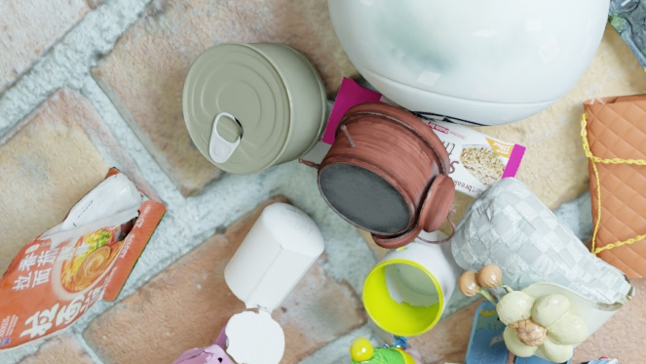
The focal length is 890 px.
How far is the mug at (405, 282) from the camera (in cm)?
91.9
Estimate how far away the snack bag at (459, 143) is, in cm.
89.8
